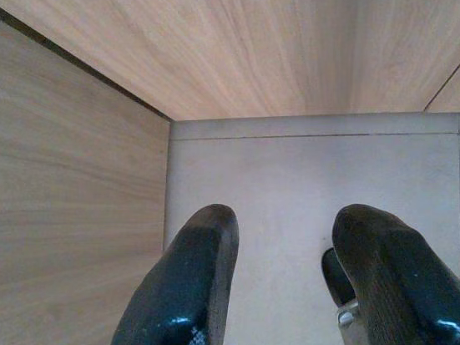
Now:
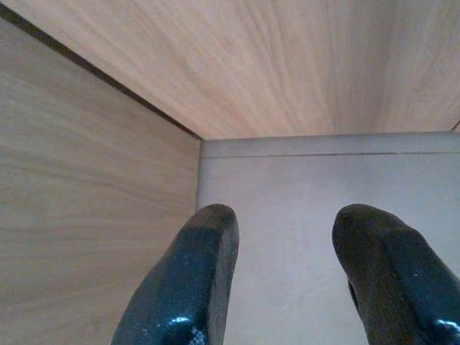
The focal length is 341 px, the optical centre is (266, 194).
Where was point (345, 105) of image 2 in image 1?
[315, 83]
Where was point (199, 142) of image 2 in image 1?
[169, 123]
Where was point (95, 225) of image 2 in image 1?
[51, 208]
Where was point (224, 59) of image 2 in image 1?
[184, 31]
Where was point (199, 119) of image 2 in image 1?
[165, 99]
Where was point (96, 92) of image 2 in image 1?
[47, 65]
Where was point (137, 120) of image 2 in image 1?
[97, 98]
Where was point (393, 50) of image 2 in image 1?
[360, 22]
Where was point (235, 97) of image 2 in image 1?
[200, 74]
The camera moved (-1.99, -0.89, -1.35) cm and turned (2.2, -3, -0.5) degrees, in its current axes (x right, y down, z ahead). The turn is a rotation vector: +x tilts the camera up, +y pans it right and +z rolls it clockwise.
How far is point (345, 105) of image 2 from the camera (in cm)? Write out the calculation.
Match in image 1: (315, 83)
Lens distortion: small
Without the rotation = (315, 83) rotated by (-2.2, 3, 0.5) degrees = (334, 97)
Shift in x = 334 - 345 = -11 px
Pixels from centre = 334 - 266 = 68 px
Depth = (focal length * move right - pixels from centre * move ahead) / shift = (341 * (-1.99) - 68 * (-1.35)) / (-11) = (-678.59 - (-91.8)) / (-11) = -586.79 / (-11) = 53.3 cm
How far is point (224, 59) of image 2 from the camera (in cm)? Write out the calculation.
Match in image 1: (184, 31)
Lens distortion: small
Without the rotation = (184, 31) rotated by (-2.2, 3, 0.5) degrees = (205, 48)
Shift in x = 205 - 224 = -19 px
Pixels from centre = 205 - 266 = -61 px
Depth = (focal length * move right - pixels from centre * move ahead) / shift = (341 * (-1.99) - (-61) * (-1.35)) / (-19) = (-678.59 - 82.35) / (-19) = -760.94 / (-19) = 40.0 cm
